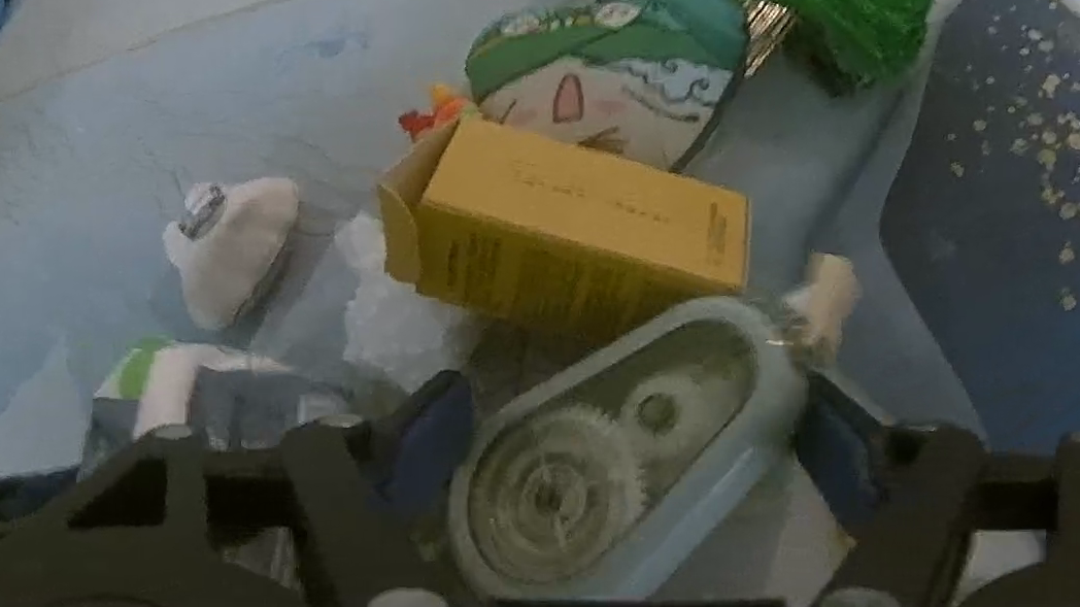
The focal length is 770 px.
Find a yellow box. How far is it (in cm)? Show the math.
Location: (572, 228)
Endpoints: (534, 327), (588, 148)
Size in the image = √((588 − 534)² + (327 − 148)²) = 187 px
True size ≈ 4.2 cm
Distance = focal length × true size ÷ size in the image = 770 × 4.2 ÷ 187 = 17.3 cm
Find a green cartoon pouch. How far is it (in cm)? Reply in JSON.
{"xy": [611, 74], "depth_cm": 19.0}
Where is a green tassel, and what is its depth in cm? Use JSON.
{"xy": [829, 1], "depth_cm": 18.5}
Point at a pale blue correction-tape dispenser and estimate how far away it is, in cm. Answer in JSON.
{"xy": [611, 465], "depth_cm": 13.2}
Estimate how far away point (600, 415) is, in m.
0.14
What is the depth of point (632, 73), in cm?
19.0
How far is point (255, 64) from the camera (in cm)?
30.0
